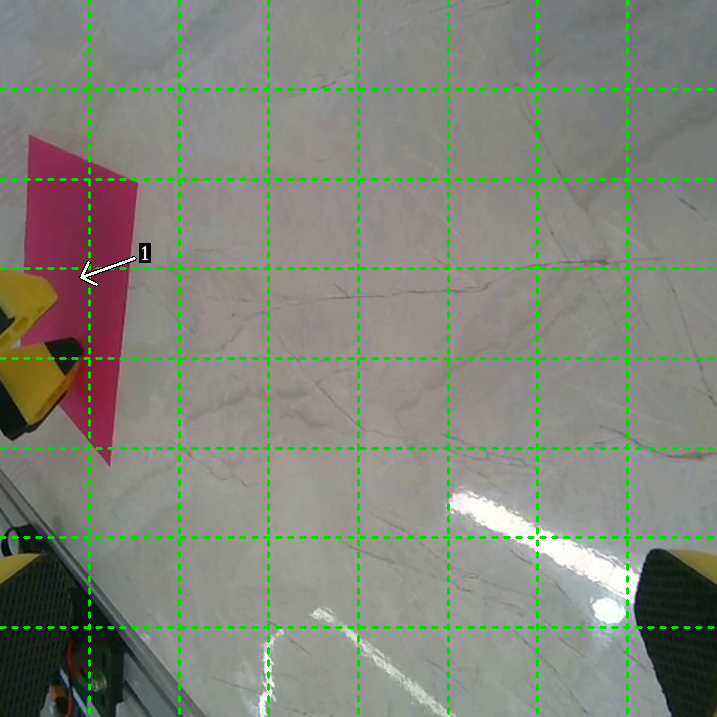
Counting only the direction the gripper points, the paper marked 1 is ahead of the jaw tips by 32 cm.
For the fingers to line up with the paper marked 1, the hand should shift 18 cm left.
